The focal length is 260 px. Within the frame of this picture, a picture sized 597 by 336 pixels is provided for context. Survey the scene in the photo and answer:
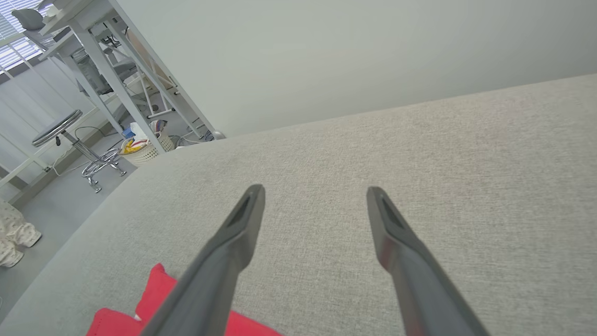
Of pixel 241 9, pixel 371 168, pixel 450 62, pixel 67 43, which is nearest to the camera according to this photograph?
pixel 371 168

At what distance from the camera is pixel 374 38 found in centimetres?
49.4

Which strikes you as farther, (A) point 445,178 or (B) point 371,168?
(B) point 371,168

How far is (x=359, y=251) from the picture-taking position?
0.22m

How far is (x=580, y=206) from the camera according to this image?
0.562 feet

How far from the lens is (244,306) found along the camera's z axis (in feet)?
0.75

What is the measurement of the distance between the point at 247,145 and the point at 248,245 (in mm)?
388

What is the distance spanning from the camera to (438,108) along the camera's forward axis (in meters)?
0.34

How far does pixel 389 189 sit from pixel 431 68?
37.0cm

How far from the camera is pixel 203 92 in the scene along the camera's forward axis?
78.1 centimetres

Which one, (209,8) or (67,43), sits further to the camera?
(67,43)

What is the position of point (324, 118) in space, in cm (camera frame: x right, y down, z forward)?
(7.0, -13.3, 68.4)

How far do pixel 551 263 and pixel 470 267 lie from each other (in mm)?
48

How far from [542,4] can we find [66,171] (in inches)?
146.73

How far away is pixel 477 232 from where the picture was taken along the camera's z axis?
19.0 cm

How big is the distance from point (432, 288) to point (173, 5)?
745mm

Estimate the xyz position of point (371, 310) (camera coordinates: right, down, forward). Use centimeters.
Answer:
(5.3, 10.4, 18.4)

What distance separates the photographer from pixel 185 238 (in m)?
0.33

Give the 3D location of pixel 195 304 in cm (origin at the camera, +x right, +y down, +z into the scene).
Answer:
(-2.4, 3.2, 6.1)

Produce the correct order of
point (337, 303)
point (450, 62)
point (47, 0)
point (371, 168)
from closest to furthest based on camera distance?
point (337, 303) → point (371, 168) → point (450, 62) → point (47, 0)

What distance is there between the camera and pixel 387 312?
0.18m

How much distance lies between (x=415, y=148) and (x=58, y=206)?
9.102ft

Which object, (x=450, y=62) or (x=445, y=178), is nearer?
(x=445, y=178)
